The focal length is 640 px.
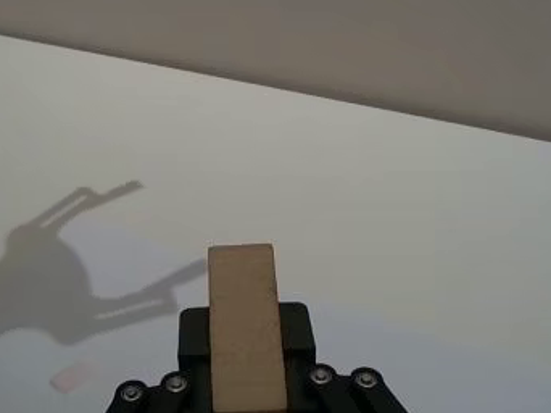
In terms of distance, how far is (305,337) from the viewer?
0.157m

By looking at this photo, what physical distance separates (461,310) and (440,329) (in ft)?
0.056

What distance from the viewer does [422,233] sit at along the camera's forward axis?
0.354 m

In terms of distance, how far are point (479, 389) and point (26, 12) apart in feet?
1.577

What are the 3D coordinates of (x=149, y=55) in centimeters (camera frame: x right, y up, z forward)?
(-10.6, 12.6, 51.8)

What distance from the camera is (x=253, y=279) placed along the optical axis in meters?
0.163

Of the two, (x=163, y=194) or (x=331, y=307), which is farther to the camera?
(x=163, y=194)

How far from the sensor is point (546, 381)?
0.285m

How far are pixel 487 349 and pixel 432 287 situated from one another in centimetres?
4.0

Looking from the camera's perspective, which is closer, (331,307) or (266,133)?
(331,307)

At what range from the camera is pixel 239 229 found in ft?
1.175

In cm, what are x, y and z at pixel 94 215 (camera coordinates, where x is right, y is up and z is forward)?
(-10.7, -0.5, 37.0)

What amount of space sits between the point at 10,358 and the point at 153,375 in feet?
0.232

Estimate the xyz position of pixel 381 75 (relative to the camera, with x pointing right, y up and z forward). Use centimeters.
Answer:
(7.3, 9.2, 44.2)

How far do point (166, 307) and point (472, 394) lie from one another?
0.146 metres

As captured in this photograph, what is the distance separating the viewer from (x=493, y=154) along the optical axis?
1.343 ft

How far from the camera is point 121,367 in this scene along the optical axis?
0.956 ft

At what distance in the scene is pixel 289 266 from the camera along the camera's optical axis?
0.336 metres

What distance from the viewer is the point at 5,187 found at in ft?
1.282

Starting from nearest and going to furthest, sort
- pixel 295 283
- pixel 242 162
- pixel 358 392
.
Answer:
1. pixel 358 392
2. pixel 295 283
3. pixel 242 162

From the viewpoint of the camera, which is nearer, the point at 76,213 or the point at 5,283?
the point at 5,283

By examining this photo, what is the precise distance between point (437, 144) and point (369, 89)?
0.220 feet

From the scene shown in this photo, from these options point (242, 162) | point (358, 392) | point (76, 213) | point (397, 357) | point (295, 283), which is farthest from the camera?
point (242, 162)
